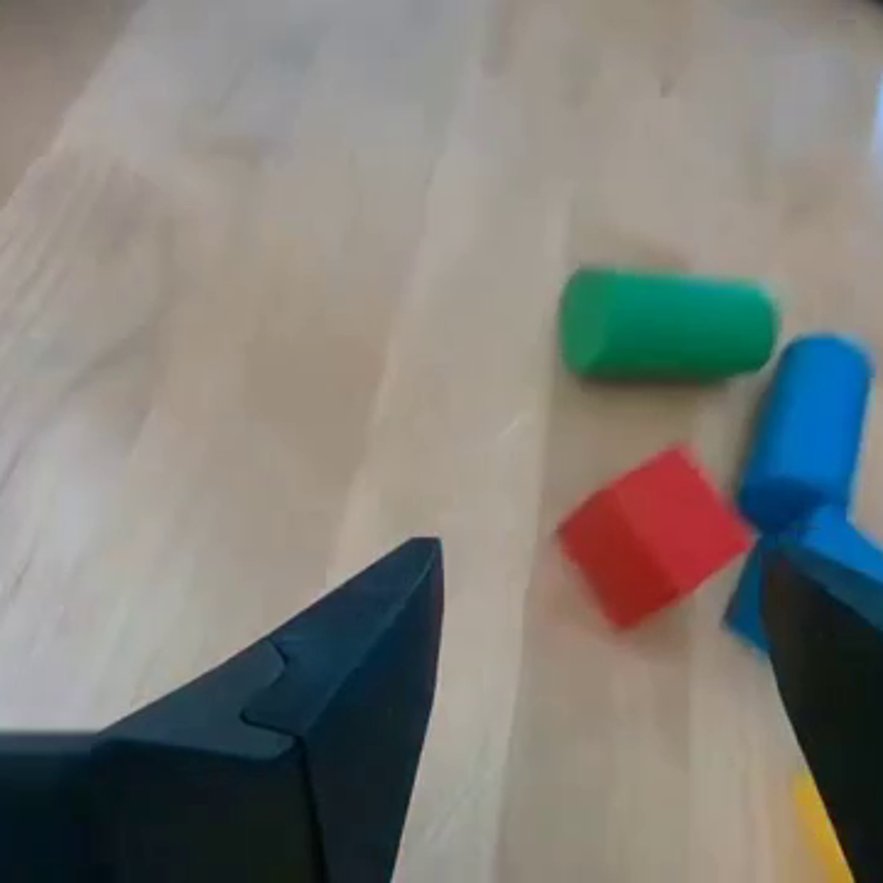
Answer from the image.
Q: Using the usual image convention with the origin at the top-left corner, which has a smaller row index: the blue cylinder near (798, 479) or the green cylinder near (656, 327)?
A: the green cylinder
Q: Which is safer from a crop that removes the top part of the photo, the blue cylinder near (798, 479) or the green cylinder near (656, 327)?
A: the blue cylinder
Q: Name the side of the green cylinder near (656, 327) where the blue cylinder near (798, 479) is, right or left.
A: right
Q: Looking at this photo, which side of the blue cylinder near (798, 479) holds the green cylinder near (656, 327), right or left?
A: left
